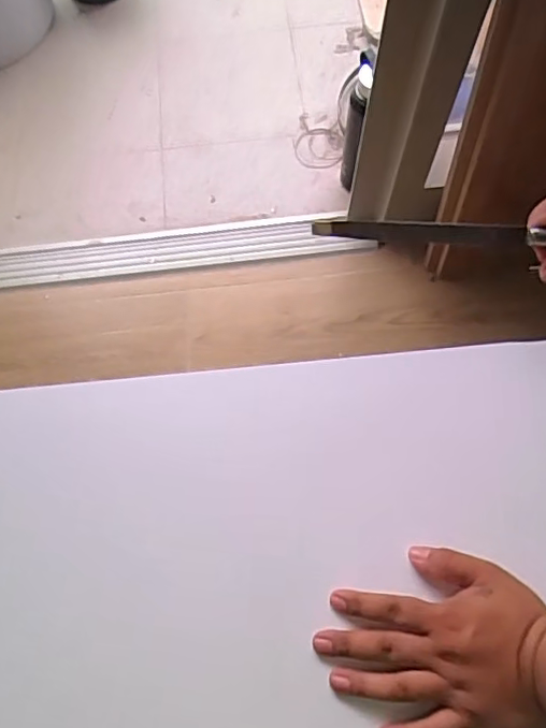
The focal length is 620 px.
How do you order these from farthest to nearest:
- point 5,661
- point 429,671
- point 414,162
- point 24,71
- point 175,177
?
point 24,71, point 175,177, point 414,162, point 5,661, point 429,671

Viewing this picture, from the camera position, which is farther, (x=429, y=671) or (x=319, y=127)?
(x=319, y=127)

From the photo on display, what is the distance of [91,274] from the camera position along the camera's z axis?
3.450ft

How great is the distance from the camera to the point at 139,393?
0.583m

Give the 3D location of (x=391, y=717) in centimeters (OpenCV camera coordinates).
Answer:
(8.5, 25.2, 48.4)

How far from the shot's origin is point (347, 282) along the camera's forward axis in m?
1.044

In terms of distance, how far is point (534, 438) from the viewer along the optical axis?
0.573 m

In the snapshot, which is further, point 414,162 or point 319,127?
point 319,127

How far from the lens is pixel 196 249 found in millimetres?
1062

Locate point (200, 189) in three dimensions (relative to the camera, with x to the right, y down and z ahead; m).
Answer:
(-0.138, -0.333, 1.150)

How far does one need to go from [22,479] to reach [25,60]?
3.526 ft

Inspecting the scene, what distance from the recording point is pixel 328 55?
1.195 meters

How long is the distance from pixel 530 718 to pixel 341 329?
63.4 centimetres

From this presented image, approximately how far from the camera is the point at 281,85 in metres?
1.209

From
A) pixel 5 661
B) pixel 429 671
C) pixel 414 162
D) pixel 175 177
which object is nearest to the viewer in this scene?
pixel 429 671

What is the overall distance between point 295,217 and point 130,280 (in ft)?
1.044

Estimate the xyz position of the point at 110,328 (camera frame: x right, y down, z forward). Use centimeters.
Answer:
(-27.2, -6.3, 103.3)

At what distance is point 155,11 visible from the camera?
129.5 cm

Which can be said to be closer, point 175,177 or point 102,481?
point 102,481

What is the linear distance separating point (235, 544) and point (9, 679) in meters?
0.228

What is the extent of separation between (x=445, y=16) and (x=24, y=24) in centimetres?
101.6

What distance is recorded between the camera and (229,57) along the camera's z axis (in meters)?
1.224

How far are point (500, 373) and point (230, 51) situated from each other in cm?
96.9
